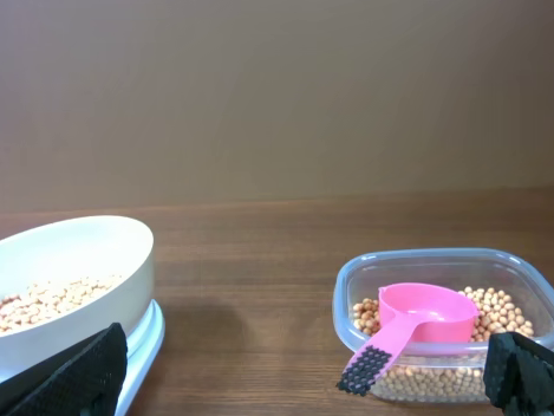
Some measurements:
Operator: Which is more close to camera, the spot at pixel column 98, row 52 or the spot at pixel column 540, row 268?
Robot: the spot at pixel column 540, row 268
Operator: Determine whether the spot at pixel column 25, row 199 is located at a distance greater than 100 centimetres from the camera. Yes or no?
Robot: no
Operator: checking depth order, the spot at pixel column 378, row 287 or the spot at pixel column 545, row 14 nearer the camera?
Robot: the spot at pixel column 378, row 287
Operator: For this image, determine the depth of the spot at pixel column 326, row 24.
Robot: ~51.5 centimetres
